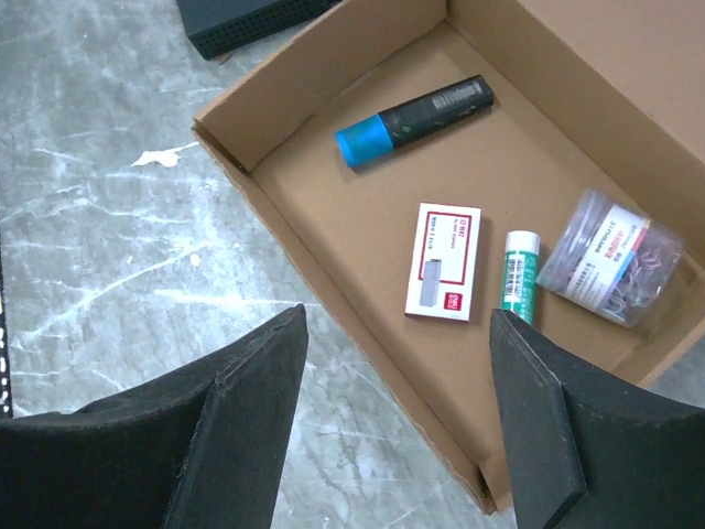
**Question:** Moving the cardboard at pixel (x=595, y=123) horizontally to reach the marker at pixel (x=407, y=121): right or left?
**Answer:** left

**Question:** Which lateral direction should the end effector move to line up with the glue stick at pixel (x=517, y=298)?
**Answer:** right

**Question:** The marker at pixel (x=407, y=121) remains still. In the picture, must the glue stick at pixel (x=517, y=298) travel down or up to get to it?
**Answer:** up

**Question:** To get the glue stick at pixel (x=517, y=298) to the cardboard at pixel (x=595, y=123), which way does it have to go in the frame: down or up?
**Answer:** up

